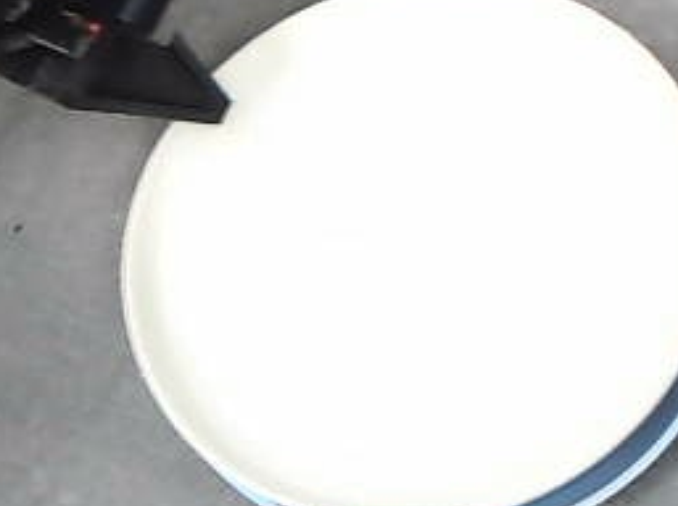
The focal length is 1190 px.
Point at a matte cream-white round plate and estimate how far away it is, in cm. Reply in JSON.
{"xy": [418, 285], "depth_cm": 41.4}
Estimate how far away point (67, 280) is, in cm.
46.8
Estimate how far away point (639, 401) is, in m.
0.367
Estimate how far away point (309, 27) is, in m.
0.447
